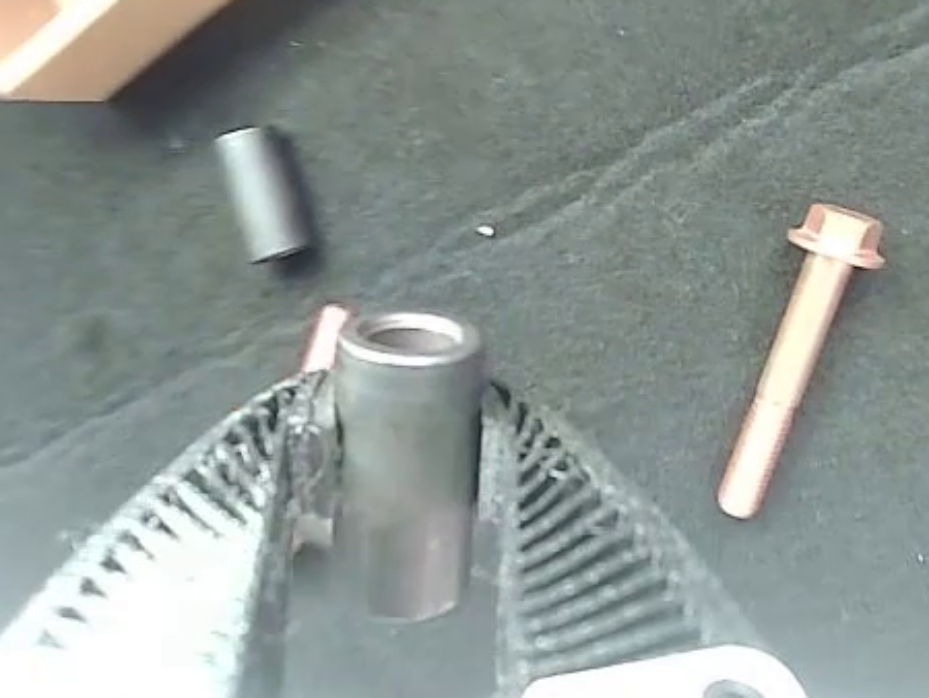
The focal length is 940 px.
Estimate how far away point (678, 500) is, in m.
0.237
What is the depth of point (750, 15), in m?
0.221
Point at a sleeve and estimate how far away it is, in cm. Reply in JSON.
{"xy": [409, 488], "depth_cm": 11.9}
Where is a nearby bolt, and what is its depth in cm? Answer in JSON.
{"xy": [797, 356], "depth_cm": 21.4}
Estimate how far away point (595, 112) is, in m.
0.235
